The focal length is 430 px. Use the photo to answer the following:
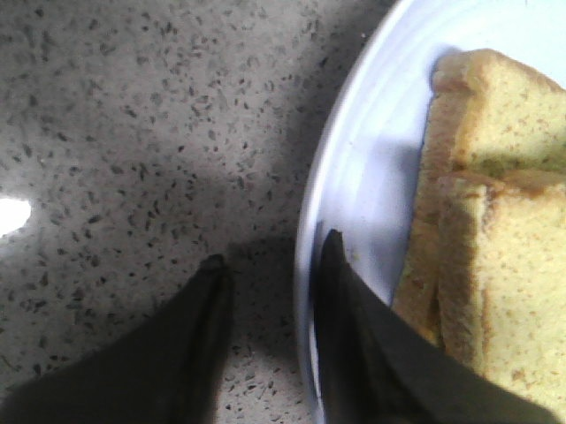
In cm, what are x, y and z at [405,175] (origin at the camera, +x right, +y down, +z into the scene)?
(4.2, -0.6, 15.0)

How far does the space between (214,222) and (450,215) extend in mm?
68

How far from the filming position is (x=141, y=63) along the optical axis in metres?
0.117

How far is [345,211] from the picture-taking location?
143mm

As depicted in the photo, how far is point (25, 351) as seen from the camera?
113 mm

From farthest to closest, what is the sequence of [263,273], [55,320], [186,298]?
[263,273], [55,320], [186,298]

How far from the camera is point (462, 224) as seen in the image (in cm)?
11.7

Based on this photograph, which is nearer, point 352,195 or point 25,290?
point 25,290

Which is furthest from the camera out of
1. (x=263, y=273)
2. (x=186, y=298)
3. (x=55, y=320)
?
(x=263, y=273)

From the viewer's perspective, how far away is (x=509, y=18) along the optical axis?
0.521 feet

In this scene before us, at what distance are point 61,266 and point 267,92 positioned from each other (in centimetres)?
7.5

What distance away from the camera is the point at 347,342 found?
0.302ft

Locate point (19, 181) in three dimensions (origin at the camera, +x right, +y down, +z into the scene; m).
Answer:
(-0.065, -0.003, 0.109)

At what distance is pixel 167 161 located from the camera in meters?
0.122

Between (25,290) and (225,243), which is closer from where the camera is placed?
(25,290)

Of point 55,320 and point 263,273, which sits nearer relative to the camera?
point 55,320

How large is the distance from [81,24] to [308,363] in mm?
108

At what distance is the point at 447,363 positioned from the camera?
0.074 m

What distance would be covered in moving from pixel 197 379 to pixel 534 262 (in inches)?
3.61

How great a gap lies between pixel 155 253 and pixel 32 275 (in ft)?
0.100

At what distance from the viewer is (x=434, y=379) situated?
2.70 inches

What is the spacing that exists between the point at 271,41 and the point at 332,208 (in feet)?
0.180

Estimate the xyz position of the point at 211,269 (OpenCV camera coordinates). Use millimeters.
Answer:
(-18, 19, 109)
